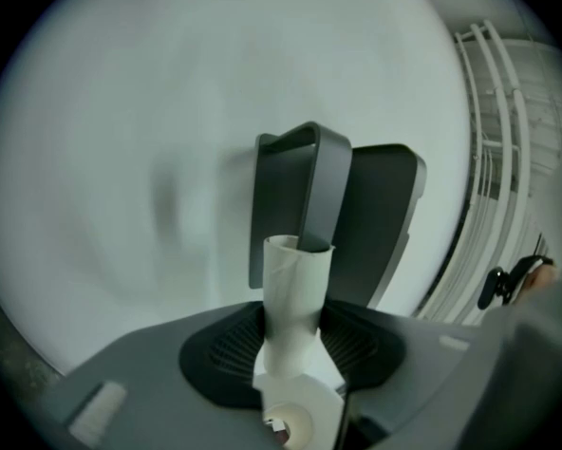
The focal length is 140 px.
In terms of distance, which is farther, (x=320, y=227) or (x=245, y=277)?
(x=245, y=277)

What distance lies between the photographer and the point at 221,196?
0.115 meters

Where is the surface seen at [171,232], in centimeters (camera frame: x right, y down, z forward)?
(-9.3, 0.5, 10.6)

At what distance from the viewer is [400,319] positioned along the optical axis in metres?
0.048

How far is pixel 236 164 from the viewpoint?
0.366 ft

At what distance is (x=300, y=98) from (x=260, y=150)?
0.195ft

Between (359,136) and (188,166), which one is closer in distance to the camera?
(188,166)

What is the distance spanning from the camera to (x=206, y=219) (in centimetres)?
11.5

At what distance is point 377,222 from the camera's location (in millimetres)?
91

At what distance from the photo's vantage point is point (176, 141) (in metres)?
0.088

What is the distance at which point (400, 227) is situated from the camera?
75 millimetres

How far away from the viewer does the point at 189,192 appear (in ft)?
0.338

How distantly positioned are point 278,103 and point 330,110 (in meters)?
0.050

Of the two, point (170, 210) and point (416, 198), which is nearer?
point (416, 198)

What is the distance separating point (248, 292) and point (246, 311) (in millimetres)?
85

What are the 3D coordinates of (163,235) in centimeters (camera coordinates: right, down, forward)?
(-10.0, 0.9, 10.4)

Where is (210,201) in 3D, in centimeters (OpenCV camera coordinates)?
(-5.9, -2.0, 11.2)

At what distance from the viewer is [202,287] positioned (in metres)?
0.129

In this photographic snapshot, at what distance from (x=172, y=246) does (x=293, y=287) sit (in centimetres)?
11.0

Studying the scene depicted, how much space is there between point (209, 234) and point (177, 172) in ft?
0.189

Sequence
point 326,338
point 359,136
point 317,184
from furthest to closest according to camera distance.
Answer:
point 359,136, point 326,338, point 317,184

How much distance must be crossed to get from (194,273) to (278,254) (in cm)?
10.1

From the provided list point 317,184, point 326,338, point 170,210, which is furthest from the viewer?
point 170,210
